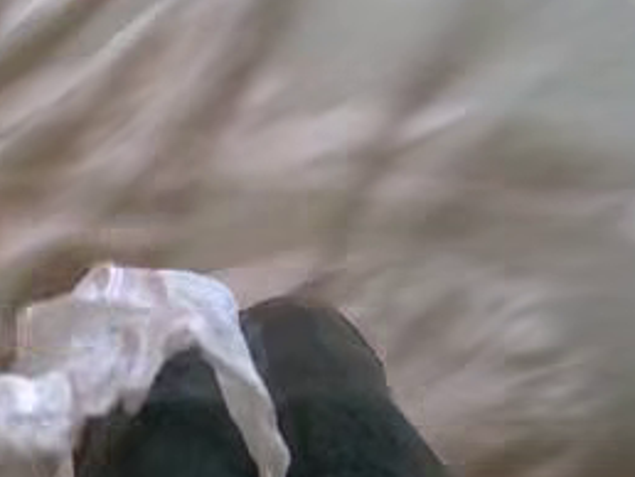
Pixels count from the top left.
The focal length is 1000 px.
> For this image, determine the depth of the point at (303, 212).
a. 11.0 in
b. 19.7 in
a
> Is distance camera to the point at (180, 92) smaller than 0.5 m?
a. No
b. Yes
b
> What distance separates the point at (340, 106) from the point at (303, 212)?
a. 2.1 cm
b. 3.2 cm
b
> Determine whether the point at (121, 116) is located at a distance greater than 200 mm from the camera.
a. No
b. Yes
b
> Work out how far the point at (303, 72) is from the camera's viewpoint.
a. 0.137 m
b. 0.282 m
b
